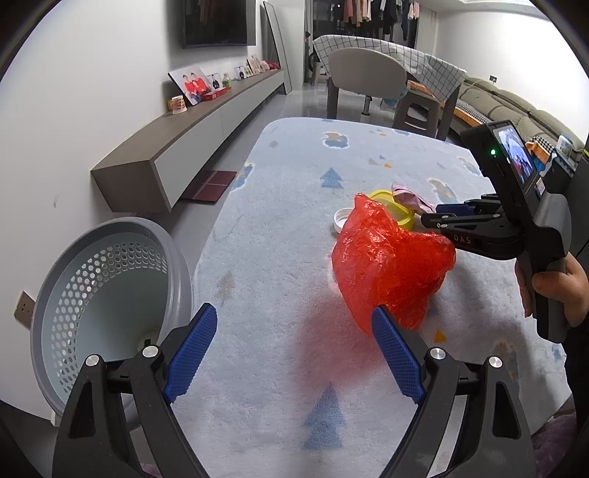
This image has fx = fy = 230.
In the actual world, the chair at (365,81) is how far from the crumpled red plastic bag at (389,265)? A rough figure will do. From the chair at (365,81) to the crumpled red plastic bag at (389,265) it is 101 cm.
In the actual world, the low grey wall cabinet at (184,147) is how far from the point at (297,67)? A rough figure will do. From the low grey wall cabinet at (184,147) to the point at (297,67) it is 300 cm.
In the actual world, the point at (341,173) is how far from the point at (209,254)? A rough figure will do. From the point at (341,173) to the point at (209,254) it is 23 cm.
